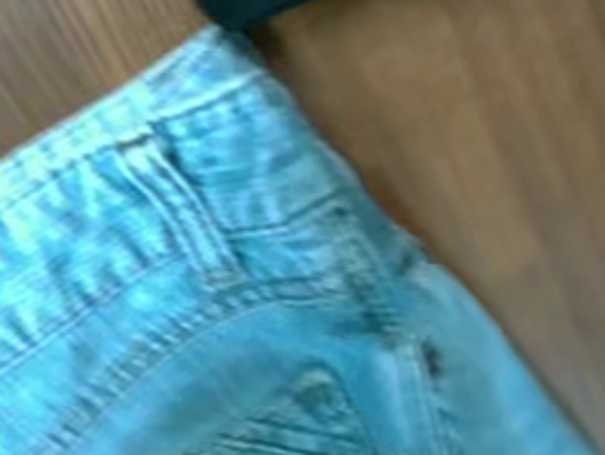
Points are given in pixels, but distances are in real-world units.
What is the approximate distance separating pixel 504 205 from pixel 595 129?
1.49 inches

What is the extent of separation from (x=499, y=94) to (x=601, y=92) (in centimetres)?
3.5

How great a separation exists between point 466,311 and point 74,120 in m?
0.143

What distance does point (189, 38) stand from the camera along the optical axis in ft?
0.674

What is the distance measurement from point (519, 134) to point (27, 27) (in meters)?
0.152

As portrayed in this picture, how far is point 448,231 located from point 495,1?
7.4cm

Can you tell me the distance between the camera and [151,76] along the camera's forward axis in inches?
7.91

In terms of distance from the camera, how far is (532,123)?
9.13 inches

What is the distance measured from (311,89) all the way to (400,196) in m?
0.046

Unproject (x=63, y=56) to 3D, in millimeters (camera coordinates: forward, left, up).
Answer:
(202, 67, 48)

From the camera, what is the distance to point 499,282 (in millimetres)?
252

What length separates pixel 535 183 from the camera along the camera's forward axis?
0.786ft

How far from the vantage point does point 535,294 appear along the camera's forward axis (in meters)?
0.256

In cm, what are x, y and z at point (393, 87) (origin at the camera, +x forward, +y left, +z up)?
(22.0, -2.8, 4.2)

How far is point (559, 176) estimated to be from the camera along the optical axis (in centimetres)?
24.0

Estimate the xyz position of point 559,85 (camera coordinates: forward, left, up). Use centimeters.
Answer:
(22.9, -8.1, 4.5)

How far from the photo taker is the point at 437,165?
9.14 inches

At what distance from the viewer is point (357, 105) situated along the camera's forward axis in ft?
0.723
